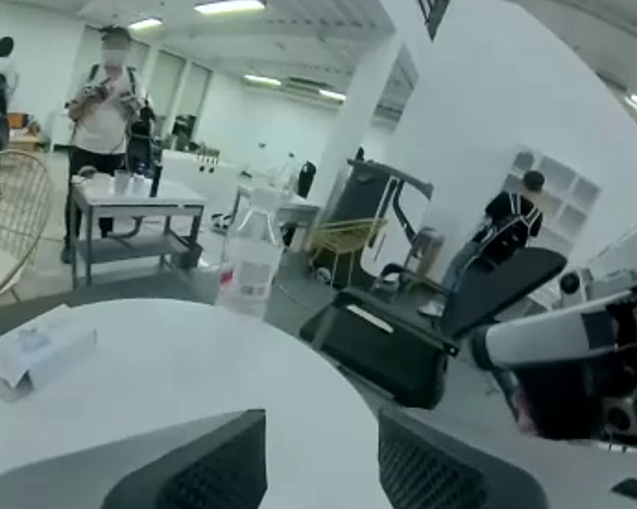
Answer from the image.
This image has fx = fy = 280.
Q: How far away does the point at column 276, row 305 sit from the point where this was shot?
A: 176 cm
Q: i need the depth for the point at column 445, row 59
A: 274 cm
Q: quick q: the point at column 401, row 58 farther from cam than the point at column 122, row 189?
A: yes
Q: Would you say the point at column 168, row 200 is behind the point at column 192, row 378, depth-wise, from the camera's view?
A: yes
